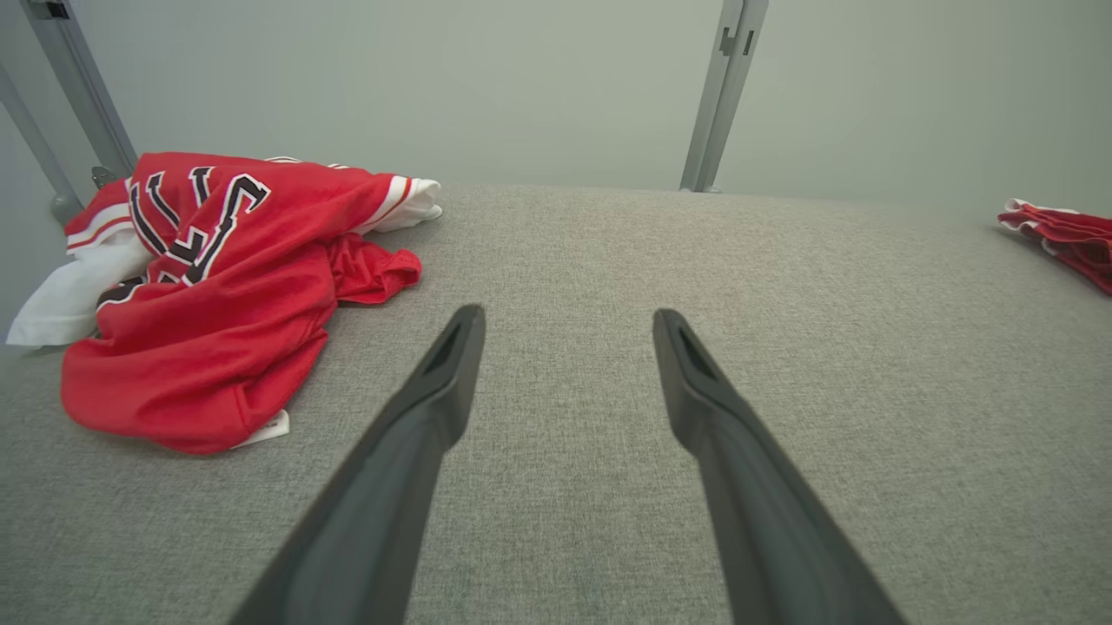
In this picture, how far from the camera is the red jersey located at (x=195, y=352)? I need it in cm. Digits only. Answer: 18.7
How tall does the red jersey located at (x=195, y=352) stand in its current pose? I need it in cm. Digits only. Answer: 6.9
